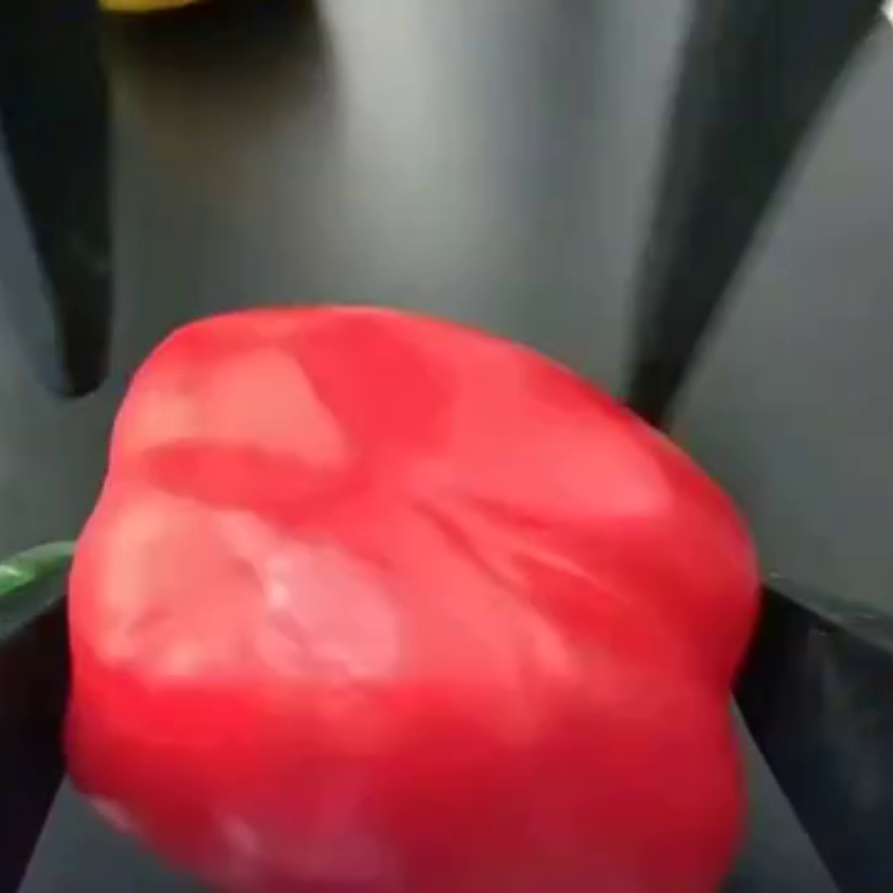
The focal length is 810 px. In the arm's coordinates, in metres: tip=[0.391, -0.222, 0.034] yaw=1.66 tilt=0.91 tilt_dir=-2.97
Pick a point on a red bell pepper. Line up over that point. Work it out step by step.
Red bell pepper: at (413, 586)
Spot straight below the gripper: (413, 593)
Offset right in the image ≈ 0.001 m
Offset up in the image ≈ -0.012 m
Image right, in the arm's axes = (cos(yaw), sin(yaw)) = (cos(1.66), sin(1.66)) = (-0.089, 0.996)
Image up, in the arm's axes = (-sin(yaw), cos(yaw)) = (-0.996, -0.089)
Move = offset right × image right + offset up × image up = 0.001 × (-0.089, 0.996) + (-0.012) × (-0.996, -0.089) = (0.012, 0.002) m
New position = tip + move = (0.391, -0.222) + (0.012, 0.002) = (0.403, -0.220) m
Length of the move = √(0.012² + 0.002²) = 0.012 m
Lined up before moving (within 0.02 m)? 0.012 < 0.02, so yes
